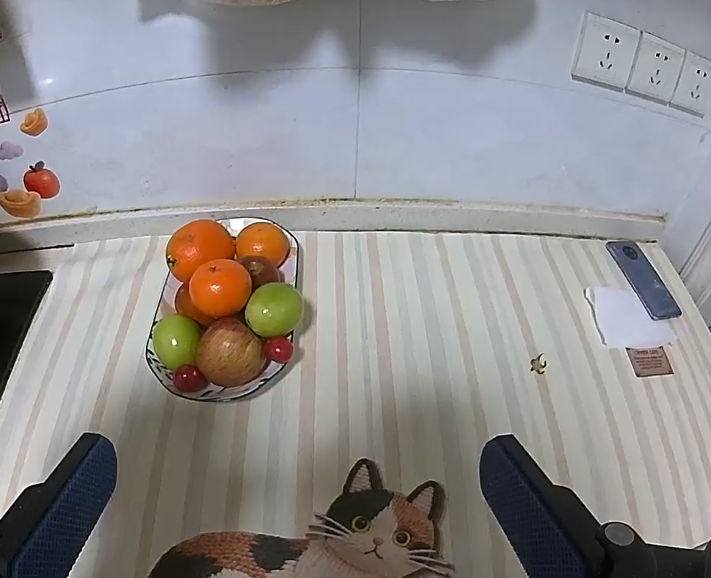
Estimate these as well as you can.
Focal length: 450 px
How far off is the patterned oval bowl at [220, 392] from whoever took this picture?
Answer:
~42.1 cm
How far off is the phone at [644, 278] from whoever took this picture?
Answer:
~59.4 cm
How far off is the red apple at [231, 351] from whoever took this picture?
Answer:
~39.9 cm
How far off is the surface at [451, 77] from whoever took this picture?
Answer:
~47.3 cm
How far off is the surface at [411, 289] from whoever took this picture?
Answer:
~55.5 cm
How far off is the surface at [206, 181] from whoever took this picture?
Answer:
~55.5 cm
